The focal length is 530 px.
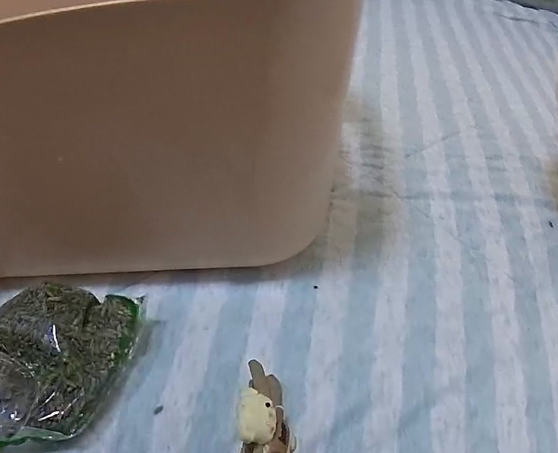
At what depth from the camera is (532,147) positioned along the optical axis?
320mm

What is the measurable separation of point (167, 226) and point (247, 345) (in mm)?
52

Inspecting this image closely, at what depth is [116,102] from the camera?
0.508 ft

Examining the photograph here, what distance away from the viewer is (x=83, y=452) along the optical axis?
0.154 meters

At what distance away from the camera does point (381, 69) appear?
39.1 centimetres

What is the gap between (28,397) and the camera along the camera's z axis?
0.146 meters

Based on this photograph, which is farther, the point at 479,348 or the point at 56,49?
the point at 479,348

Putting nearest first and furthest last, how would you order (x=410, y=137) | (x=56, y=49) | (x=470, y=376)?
(x=56, y=49) < (x=470, y=376) < (x=410, y=137)

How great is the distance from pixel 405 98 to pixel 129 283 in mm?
232

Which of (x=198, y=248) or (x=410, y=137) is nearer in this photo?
(x=198, y=248)

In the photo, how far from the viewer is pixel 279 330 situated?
7.82 inches

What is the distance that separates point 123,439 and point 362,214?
15.0cm

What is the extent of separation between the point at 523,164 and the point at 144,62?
0.780 feet

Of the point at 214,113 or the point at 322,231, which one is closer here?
the point at 214,113

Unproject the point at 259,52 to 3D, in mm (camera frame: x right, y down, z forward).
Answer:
(-5, -51, 150)

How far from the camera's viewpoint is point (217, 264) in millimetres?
208

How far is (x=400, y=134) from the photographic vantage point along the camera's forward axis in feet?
1.031

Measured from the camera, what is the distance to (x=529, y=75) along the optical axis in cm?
43.4

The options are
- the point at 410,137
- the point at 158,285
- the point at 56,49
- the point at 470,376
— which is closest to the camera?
the point at 56,49

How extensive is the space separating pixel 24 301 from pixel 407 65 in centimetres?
33.9

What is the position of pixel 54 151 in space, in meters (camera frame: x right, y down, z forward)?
(-0.071, -0.027, 0.164)

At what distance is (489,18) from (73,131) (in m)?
0.538

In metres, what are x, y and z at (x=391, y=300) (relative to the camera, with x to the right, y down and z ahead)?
(0.045, 0.029, 0.213)
